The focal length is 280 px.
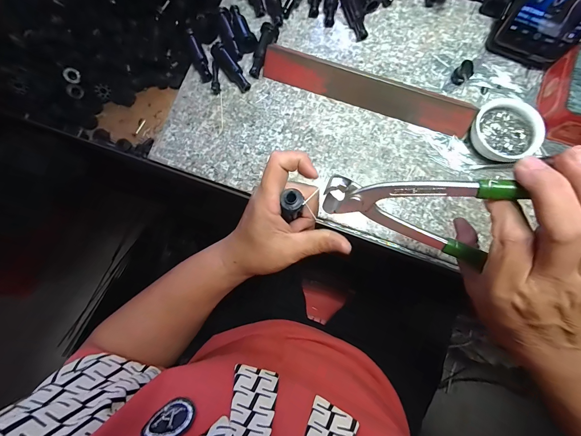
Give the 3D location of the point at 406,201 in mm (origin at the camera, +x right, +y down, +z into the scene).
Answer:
(137, -20, 333)

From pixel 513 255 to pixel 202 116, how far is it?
0.35m

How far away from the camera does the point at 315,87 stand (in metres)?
0.37

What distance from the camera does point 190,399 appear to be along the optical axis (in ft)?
0.76

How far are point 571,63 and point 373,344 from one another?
0.45 metres

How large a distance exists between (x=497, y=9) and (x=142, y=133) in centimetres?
50.0

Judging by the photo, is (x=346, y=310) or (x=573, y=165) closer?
(x=573, y=165)

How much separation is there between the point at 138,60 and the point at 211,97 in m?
0.12

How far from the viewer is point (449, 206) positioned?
1.080 ft

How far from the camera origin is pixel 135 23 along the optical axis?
15.17 inches

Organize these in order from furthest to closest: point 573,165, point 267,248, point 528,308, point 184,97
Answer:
point 184,97, point 267,248, point 528,308, point 573,165

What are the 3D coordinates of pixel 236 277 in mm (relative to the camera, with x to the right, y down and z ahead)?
(-52, 57, 269)

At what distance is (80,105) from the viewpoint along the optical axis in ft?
1.26

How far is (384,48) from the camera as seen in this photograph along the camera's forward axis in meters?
0.38

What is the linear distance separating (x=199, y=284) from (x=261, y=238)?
0.280 feet

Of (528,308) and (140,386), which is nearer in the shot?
(528,308)

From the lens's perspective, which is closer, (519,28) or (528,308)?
(528,308)

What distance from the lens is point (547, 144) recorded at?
1.114 feet

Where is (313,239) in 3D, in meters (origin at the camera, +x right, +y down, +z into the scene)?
(0.019, 0.018, 0.231)

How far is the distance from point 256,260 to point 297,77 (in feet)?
0.82

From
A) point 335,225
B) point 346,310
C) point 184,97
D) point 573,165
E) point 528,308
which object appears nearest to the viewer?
point 573,165

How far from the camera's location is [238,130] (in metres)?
0.36

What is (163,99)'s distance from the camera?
0.40 metres
